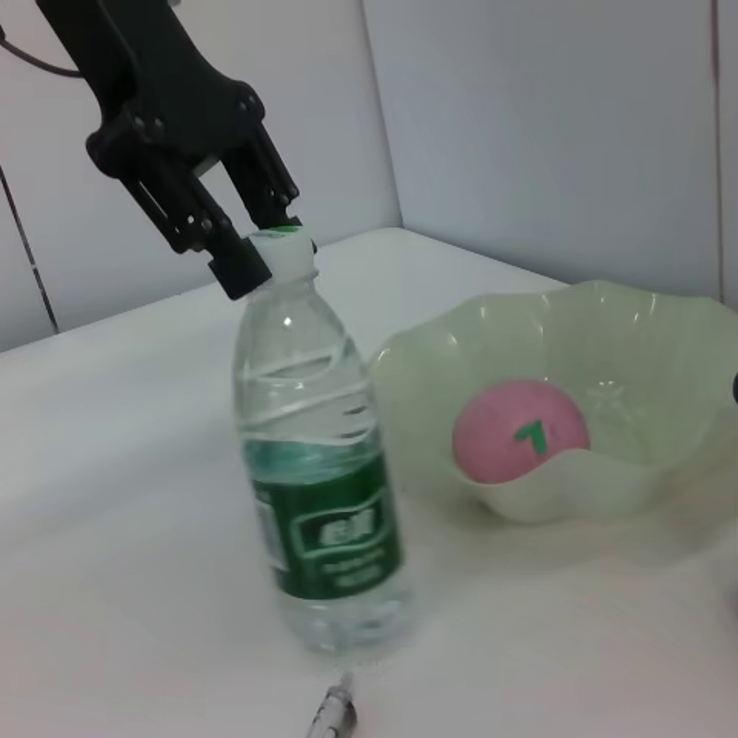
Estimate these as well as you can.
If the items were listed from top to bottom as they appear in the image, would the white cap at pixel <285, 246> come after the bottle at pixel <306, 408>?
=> No.
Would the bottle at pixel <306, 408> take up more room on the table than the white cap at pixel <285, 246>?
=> Yes.
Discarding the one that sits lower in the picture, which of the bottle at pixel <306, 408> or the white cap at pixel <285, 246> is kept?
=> The white cap.
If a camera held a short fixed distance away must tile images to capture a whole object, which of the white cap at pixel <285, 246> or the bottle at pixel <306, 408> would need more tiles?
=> The bottle.
